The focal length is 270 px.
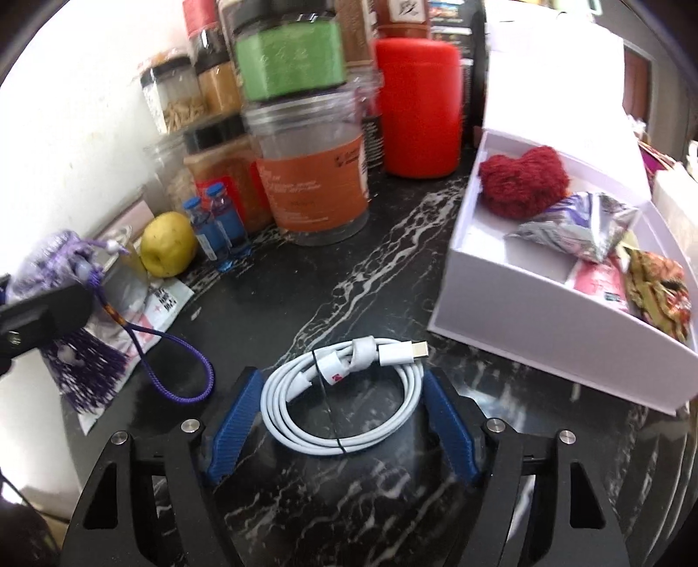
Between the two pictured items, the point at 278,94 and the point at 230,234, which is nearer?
the point at 278,94

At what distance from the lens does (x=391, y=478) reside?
98 mm

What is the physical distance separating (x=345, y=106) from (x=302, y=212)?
0.263 ft

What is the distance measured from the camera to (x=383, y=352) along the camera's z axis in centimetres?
12.1

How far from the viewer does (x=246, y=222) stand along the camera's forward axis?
21.0 cm

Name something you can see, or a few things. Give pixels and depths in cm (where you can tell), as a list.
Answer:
- red woolly heart (524, 181): 15.3 cm
- coiled white cable (344, 401)
- black marble counter (383, 270): 18.0 cm
- red canister (418, 104): 19.3 cm
- white box (545, 335): 10.1 cm
- foil packet (580, 231)

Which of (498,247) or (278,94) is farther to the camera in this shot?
(498,247)

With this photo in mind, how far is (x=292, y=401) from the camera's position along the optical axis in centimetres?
12.7

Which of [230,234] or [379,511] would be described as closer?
[379,511]

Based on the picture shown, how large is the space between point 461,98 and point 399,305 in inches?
8.93

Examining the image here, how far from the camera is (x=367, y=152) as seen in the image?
0.711 feet

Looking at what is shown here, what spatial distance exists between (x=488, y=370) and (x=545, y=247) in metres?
0.12

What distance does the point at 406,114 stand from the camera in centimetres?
20.4

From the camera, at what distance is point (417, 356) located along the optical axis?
0.12 metres

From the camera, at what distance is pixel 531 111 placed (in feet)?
0.63

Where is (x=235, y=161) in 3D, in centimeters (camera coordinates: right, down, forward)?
(-8.3, -10.6, 17.7)

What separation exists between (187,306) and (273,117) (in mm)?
149

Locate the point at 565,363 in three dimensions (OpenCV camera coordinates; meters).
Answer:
(0.118, 0.035, 0.103)
